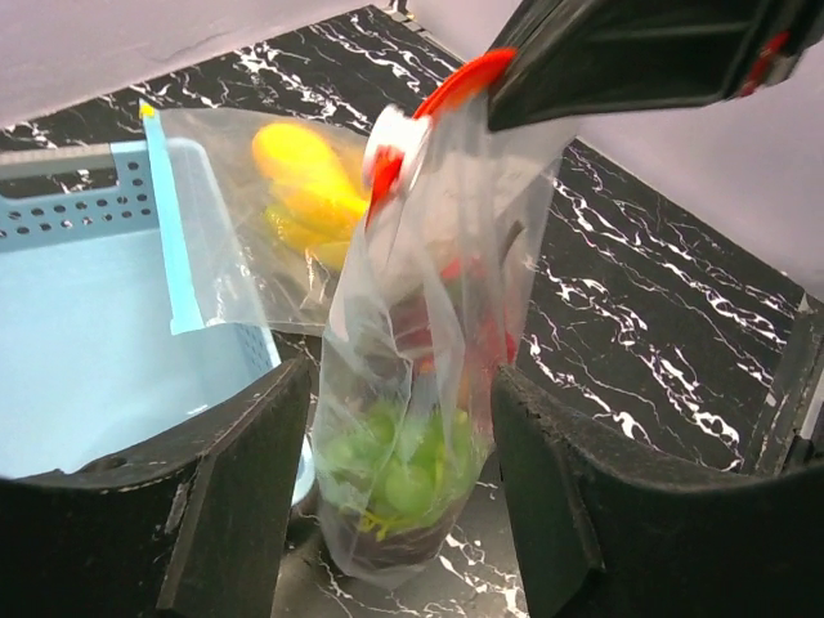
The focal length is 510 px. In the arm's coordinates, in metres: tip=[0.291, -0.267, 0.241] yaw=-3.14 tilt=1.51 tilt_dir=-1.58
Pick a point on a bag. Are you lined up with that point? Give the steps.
Bag: at (428, 314)
Going straight down, the gripper lands at: (355, 462)
Error right in the image ~ 0.010 m
Error up in the image ~ 0.024 m
Image right, in the arm's axes = (cos(yaw), sin(yaw)) = (cos(-3.14), sin(-3.14)) = (-1.000, -0.002)
Image up, in the arm's axes = (-sin(yaw), cos(yaw)) = (0.002, -1.000)
Move = error right * image right + error up * image up = 0.010 * (-1.000, -0.002) + 0.024 * (0.002, -1.000) = (-0.010, -0.024) m
Goal = tip + move = (0.291, -0.267) + (-0.010, -0.024) = (0.281, -0.291) m
Distance to move = sqrt((-0.010)**2 + (-0.024)**2) = 0.026 m
Lined up (within 0.02 m)? 0.026 >= 0.02, so no
